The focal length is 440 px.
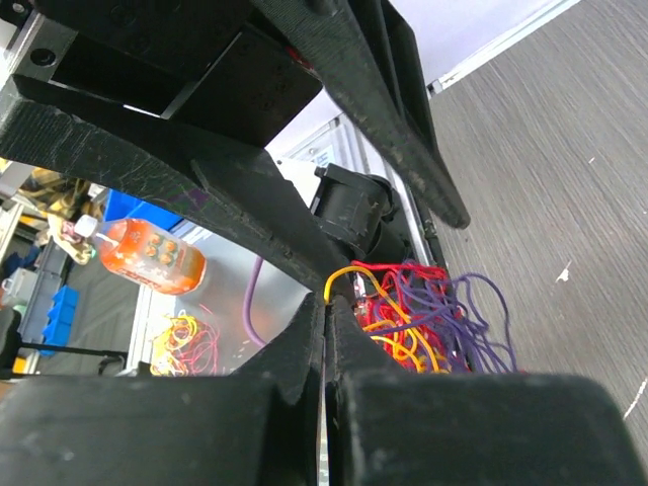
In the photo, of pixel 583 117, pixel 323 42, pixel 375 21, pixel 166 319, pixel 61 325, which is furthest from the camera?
pixel 61 325

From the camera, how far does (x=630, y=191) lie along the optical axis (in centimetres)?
38.0

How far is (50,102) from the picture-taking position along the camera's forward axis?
11.0 centimetres

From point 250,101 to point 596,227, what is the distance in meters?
0.35

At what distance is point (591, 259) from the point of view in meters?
0.38

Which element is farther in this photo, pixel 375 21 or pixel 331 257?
pixel 331 257

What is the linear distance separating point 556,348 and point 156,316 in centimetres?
65.6

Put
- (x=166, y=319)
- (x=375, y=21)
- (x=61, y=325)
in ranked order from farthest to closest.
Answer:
(x=61, y=325) → (x=166, y=319) → (x=375, y=21)

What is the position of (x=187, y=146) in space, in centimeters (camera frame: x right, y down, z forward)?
(-4.3, -3.1, 13.9)

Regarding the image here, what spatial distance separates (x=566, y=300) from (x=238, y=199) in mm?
339

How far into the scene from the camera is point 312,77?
164mm

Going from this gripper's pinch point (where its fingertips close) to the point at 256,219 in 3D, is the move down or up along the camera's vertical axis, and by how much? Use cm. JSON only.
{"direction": "up", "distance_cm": 2.8}

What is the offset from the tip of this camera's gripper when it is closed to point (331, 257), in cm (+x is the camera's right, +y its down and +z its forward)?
(0.3, -1.4, 1.7)

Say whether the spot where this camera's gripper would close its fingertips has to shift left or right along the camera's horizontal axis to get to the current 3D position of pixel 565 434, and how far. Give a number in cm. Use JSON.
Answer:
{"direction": "right", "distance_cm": 1.7}

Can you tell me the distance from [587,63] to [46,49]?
525 mm

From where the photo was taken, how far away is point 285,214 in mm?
160

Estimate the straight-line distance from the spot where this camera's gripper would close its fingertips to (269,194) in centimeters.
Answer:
4.4

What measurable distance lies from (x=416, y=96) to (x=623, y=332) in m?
0.30

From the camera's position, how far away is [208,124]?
157mm

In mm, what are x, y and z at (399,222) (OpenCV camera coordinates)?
(91, -25, 529)

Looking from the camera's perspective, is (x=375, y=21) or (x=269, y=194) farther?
(x=269, y=194)

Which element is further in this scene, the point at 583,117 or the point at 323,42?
the point at 583,117

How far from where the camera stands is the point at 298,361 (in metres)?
0.09

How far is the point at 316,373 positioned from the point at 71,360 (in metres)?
3.49

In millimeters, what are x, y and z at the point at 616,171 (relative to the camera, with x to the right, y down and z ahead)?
(270, -66, 396)

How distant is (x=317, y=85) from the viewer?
169mm

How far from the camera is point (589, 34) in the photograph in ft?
1.59
